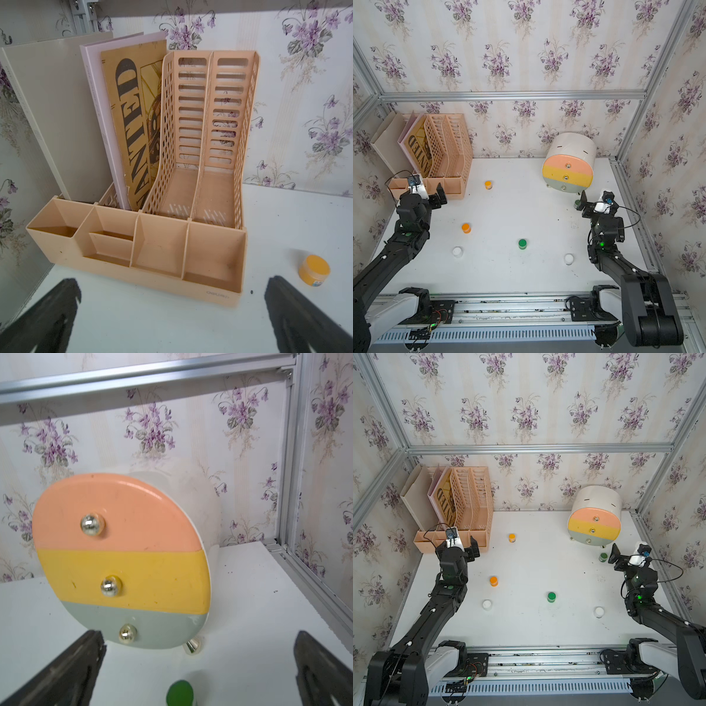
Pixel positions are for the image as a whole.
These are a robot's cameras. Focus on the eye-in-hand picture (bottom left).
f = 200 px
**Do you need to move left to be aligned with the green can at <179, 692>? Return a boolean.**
True

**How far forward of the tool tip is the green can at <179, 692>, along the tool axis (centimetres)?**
6.0 centimetres.

